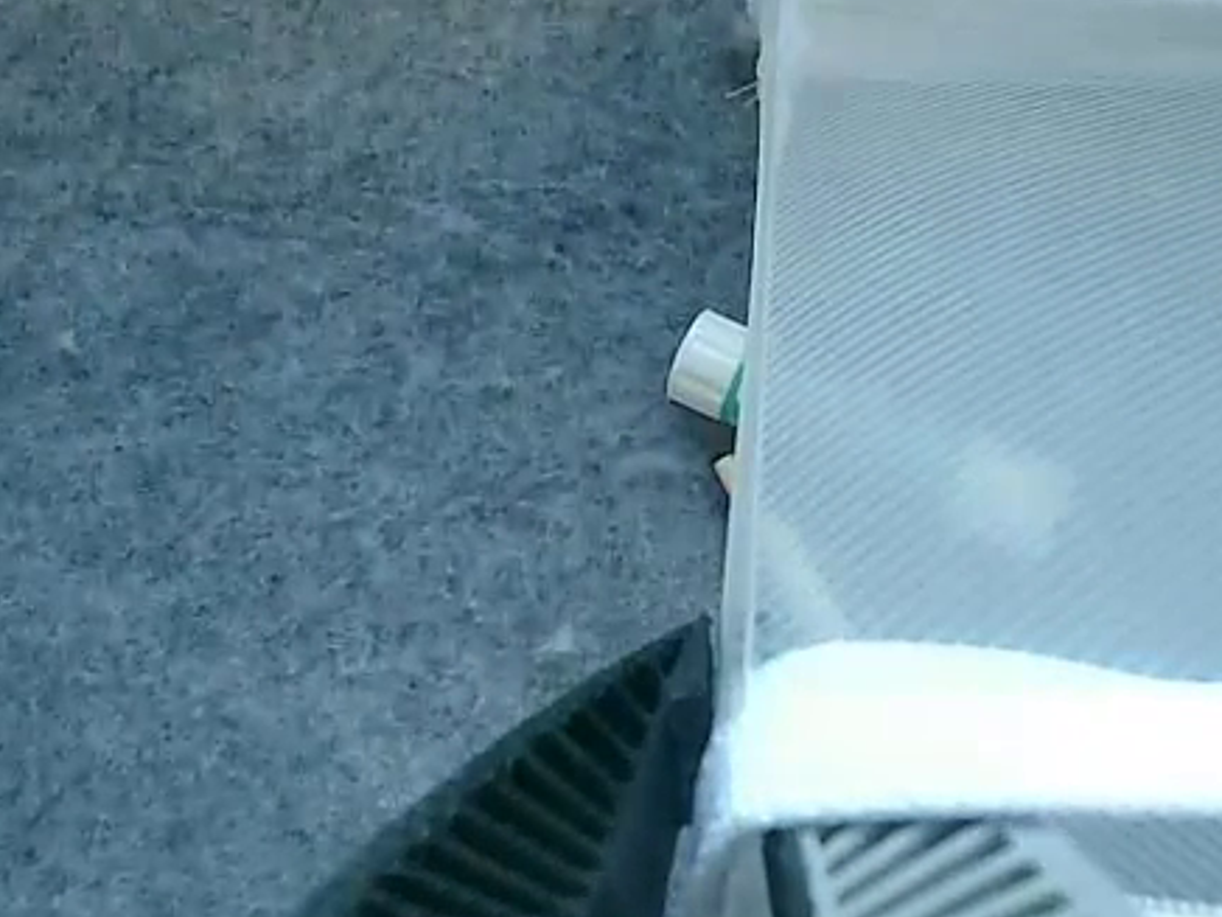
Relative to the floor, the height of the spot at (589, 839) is 16.2 cm.
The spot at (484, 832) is 16.6 cm above the floor.
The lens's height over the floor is 26.5 cm.
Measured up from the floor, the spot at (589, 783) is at 15.6 cm.
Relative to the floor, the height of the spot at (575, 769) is 15.5 cm.
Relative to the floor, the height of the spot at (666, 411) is 0.0 cm.
